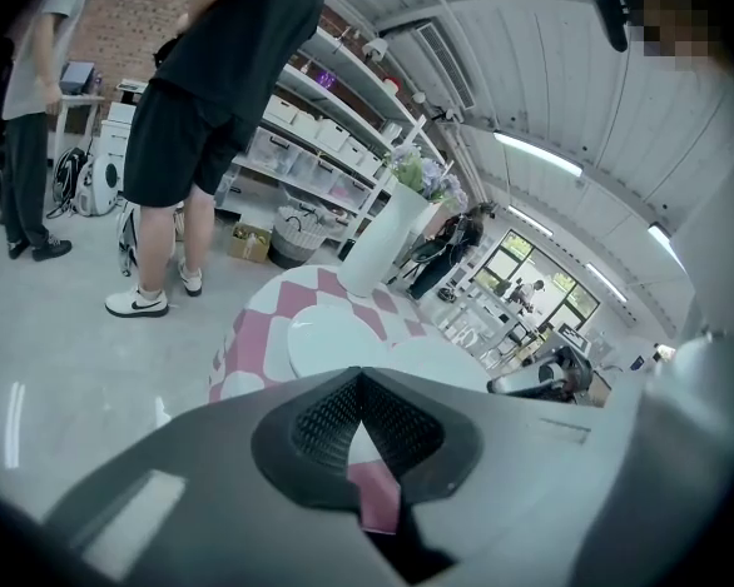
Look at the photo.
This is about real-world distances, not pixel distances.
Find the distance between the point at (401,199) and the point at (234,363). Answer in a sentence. It's about 345 mm.
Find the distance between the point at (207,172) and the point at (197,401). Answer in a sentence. It's about 848 mm.
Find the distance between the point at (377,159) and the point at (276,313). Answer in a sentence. It's about 2218 mm.
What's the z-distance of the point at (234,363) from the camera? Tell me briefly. Around 166 mm.
